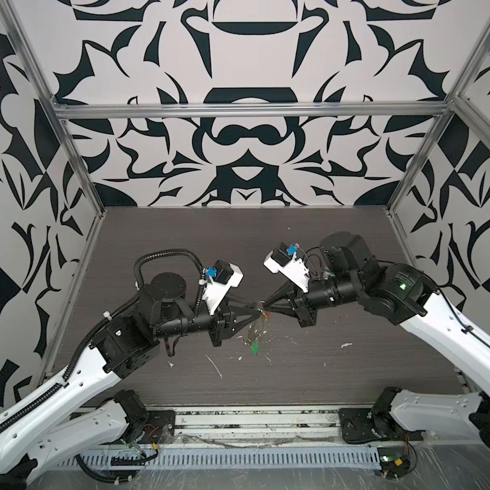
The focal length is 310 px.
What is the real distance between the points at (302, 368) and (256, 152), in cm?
71.3
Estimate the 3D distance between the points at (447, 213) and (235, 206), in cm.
72.9
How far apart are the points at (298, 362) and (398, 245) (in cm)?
61.1
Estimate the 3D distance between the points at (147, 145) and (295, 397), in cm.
90.2
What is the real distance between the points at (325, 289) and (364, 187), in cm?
80.6
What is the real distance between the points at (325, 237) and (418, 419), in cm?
39.9
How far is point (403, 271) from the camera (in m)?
0.468
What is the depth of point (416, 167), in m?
1.100
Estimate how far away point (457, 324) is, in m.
0.428
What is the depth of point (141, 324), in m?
0.513
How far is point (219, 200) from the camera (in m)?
1.252
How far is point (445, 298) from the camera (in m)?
0.446
